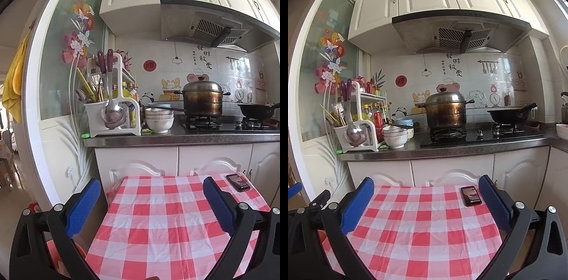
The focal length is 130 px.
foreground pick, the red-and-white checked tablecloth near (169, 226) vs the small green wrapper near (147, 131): the red-and-white checked tablecloth
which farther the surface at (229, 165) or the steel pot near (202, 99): the steel pot near (202, 99)
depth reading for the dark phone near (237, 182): 17.3 in
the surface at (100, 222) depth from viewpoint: 30.1 in
